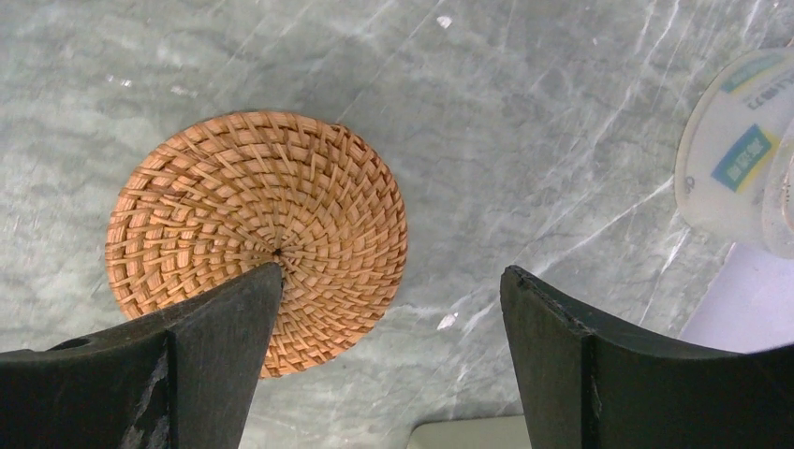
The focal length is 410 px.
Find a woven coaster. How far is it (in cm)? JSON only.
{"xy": [266, 187], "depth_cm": 14.0}
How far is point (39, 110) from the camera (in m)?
0.116
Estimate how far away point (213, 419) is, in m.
0.100
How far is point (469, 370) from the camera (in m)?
0.218
